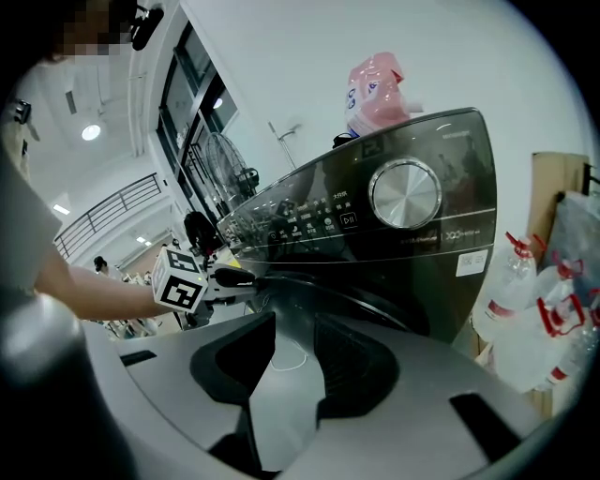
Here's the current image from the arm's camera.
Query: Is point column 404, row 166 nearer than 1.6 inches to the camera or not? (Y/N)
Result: N
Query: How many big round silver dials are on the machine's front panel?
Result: There is one big round silver dial on the panel.
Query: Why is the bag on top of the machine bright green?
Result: The bag on top of the machine is actually pink, not green.
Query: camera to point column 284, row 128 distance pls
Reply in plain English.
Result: It's 31.3 inches away.
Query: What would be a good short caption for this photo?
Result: Gripper facing a washing machine
